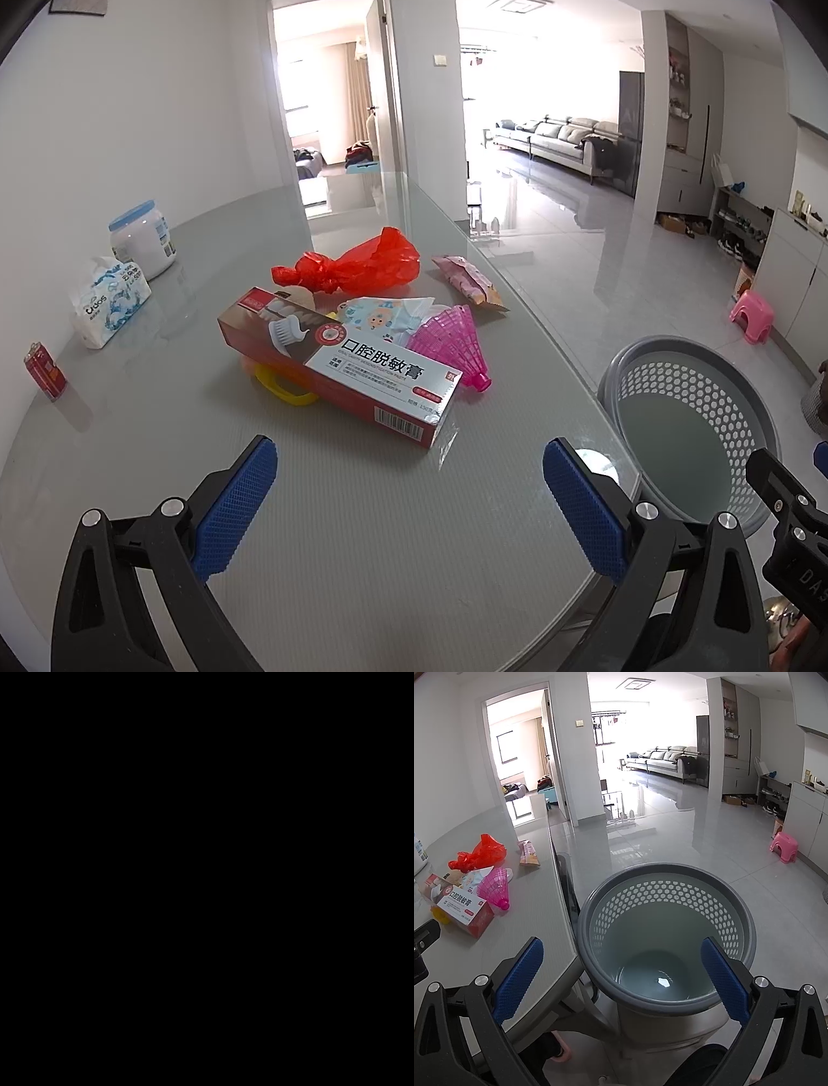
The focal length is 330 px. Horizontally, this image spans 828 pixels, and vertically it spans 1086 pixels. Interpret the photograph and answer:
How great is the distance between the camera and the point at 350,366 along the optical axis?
23.6cm

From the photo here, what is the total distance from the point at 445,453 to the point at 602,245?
258.5cm

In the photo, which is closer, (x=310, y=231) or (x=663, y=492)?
(x=663, y=492)

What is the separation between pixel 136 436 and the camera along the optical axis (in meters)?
0.245

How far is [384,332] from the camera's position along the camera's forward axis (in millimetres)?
280

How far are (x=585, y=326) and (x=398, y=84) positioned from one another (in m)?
1.881

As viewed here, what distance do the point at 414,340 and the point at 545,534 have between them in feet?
0.591

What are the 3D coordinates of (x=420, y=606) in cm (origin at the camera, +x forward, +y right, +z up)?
(14.6, 0.4, -15.7)

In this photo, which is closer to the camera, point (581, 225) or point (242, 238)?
point (242, 238)

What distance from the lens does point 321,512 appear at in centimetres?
19.8

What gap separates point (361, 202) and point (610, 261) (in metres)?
1.982

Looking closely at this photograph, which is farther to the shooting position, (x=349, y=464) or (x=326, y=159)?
(x=326, y=159)

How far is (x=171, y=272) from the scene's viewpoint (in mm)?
564

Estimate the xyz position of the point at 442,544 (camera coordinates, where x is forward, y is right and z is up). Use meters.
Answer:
(0.177, 0.018, -0.130)

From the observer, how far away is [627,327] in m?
1.463

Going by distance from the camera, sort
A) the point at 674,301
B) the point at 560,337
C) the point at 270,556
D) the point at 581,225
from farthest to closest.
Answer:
the point at 581,225 → the point at 674,301 → the point at 560,337 → the point at 270,556

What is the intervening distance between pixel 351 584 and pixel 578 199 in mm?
3859

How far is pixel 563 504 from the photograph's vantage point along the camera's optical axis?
0.088 metres

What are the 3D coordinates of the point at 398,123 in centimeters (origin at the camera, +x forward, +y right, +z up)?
(199.4, -11.0, 150.1)

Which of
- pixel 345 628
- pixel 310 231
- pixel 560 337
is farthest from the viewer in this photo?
pixel 560 337

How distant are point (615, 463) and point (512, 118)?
7.096 meters

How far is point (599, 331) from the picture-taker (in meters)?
1.455

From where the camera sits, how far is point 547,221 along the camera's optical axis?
2580 mm
